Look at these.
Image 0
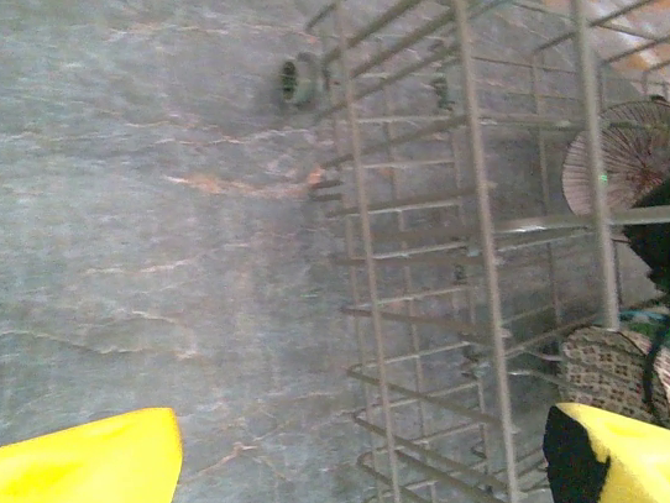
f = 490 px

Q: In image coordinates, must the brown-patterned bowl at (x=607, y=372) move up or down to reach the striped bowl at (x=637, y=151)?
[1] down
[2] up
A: 2
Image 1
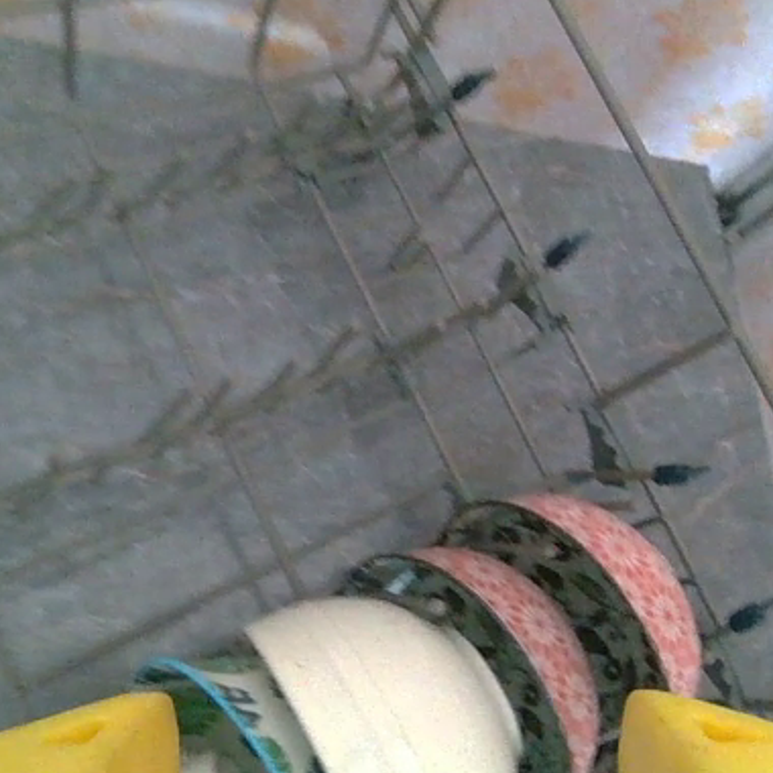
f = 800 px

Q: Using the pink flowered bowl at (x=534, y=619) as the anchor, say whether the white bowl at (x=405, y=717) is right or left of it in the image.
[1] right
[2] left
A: 2
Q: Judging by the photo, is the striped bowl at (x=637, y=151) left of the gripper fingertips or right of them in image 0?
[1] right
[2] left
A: 1
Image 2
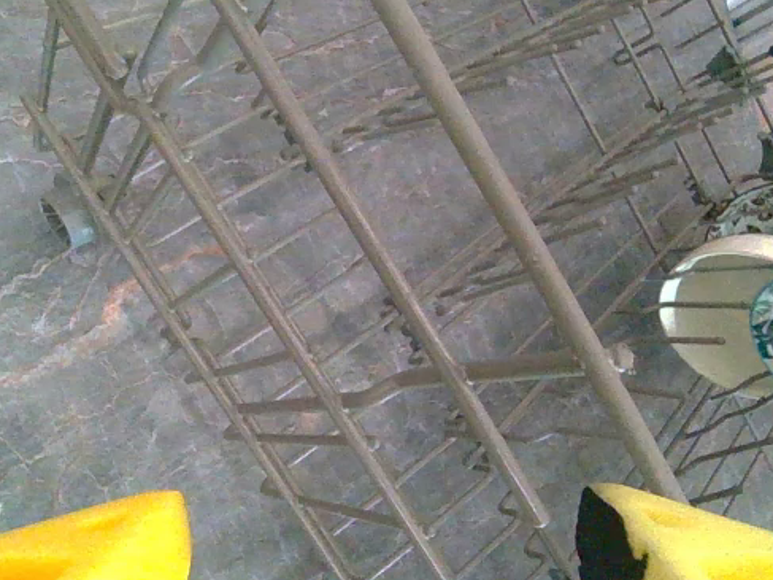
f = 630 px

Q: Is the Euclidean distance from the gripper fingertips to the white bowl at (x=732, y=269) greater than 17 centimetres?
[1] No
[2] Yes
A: 2
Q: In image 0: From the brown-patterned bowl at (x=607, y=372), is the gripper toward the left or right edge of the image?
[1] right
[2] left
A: 2
